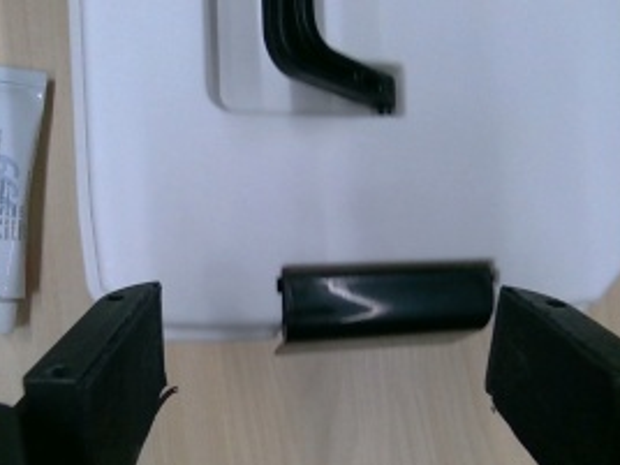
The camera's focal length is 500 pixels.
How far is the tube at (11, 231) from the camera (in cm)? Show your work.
Actual size ~ 13.4 cm
Endpoints: (11, 68), (11, 329)
Size in pixels = 329 - 68 = 261 px
Depth = focal length * actual size / size in pixels = 500 * 13.4 / 261 = 25.7 cm
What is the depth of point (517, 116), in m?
0.16
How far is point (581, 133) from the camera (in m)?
0.16
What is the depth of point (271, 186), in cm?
14.4
